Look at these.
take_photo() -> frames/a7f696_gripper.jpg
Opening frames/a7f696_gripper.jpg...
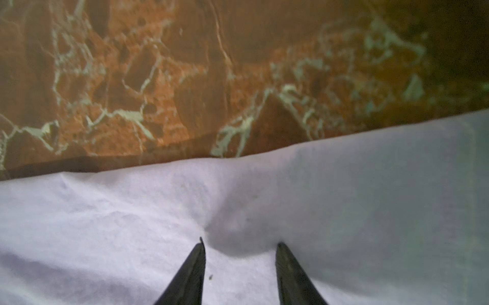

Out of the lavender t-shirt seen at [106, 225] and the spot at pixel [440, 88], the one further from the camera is the lavender t-shirt seen at [106, 225].
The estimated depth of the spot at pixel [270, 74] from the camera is 3.3 inches.
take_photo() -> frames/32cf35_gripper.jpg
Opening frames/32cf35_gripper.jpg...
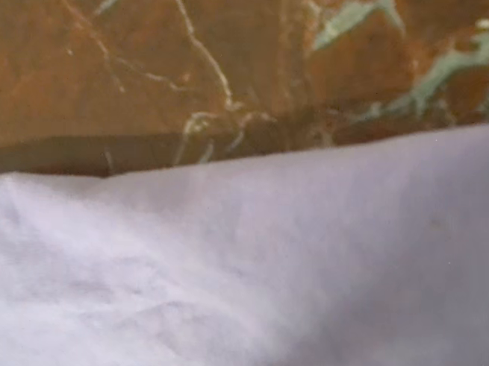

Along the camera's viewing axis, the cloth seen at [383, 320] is 3.4 inches out.
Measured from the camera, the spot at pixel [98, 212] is 4.5 inches away.
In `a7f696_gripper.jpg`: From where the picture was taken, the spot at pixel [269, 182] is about 3.5 inches away.
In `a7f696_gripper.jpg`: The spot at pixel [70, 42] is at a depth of 4.3 inches.
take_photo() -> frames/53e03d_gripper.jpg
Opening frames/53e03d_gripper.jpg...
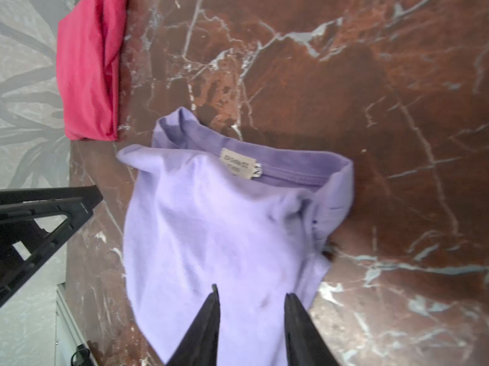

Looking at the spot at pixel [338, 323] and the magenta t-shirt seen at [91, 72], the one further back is the magenta t-shirt seen at [91, 72].
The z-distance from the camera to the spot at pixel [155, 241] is 7.7 inches.
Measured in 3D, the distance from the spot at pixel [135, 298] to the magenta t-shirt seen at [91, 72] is 12.5 inches.
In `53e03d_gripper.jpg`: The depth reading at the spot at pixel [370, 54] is 4.6 inches.
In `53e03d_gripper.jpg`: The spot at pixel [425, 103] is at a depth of 4.0 inches.
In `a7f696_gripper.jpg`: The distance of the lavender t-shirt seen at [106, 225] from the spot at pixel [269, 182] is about 4.7 inches.
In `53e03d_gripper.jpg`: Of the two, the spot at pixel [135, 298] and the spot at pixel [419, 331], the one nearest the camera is the spot at pixel [419, 331].
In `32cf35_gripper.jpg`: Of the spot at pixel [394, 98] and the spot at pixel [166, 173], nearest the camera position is the spot at pixel [394, 98].
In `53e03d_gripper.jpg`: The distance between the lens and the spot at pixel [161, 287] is 7.4 inches.
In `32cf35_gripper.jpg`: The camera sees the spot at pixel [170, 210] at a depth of 4.2 inches.
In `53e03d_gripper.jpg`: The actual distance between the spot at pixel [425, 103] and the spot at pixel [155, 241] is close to 8.5 inches.
